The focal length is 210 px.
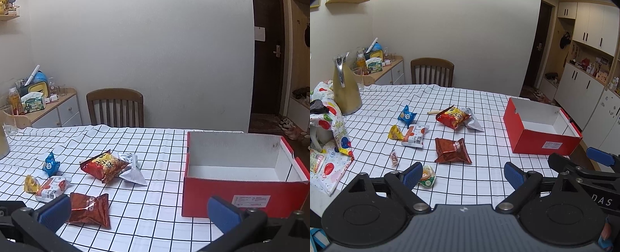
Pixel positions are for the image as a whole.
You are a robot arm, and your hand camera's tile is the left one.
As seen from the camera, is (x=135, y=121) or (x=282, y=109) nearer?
(x=135, y=121)

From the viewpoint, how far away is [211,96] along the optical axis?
57.90 inches

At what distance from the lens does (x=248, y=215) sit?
83 mm

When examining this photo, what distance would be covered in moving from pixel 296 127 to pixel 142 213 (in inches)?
113.29

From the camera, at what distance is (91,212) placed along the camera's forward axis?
401 millimetres

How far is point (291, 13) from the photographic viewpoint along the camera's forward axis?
7.410 feet

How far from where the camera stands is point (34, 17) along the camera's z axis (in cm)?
131.0

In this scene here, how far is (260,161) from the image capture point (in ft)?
1.863

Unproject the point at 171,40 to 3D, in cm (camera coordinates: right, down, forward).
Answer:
(11.5, -57.8, 134.8)

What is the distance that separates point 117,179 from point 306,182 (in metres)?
0.476

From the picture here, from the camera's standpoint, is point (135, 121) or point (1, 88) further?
point (135, 121)

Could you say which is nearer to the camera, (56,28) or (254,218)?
(254,218)

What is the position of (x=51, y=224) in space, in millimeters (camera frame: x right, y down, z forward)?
(-53, 50, 90)

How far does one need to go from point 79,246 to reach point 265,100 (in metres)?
3.288

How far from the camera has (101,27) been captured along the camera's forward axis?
1.341 meters

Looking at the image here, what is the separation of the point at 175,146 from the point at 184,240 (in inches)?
15.29

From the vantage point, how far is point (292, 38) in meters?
2.402
